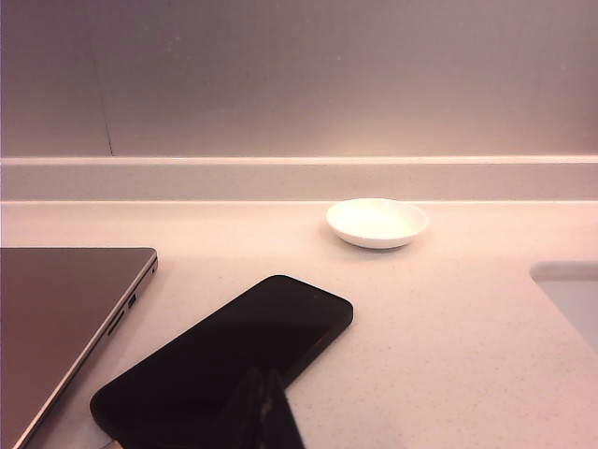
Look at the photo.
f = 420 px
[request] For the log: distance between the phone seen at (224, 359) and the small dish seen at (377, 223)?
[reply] 0.244 m
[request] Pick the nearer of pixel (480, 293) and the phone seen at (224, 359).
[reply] The phone seen at (224, 359)
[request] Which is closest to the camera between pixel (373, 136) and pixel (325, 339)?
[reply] Pixel (325, 339)
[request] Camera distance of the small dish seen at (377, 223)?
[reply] 0.452 m
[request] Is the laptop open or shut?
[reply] It looks shut.
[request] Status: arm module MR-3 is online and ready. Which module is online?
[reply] Module MR-3
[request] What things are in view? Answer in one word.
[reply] Tableware-and-electronics
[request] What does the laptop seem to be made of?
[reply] It seems to be made of metal.
